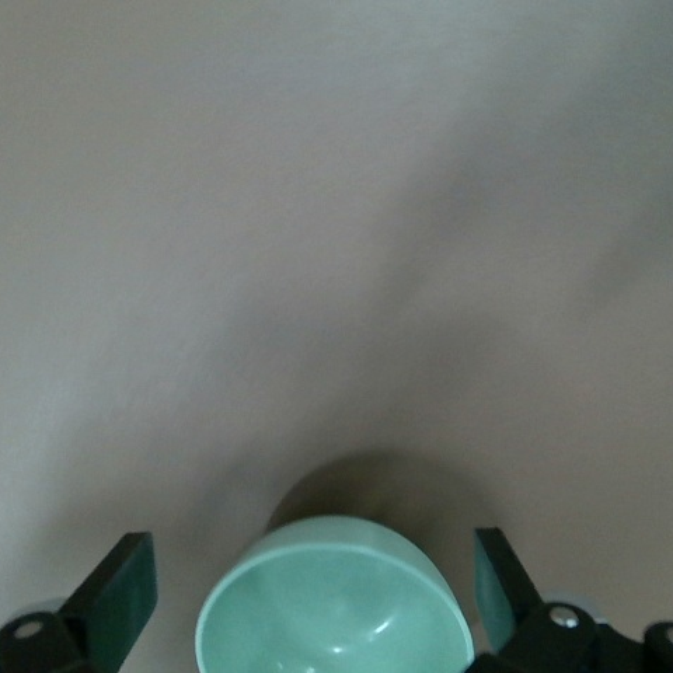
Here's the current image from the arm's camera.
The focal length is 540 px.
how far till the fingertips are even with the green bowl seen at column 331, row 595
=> Approximately 4.3 inches.
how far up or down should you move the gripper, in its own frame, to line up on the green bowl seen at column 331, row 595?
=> Down by 3.5 inches.
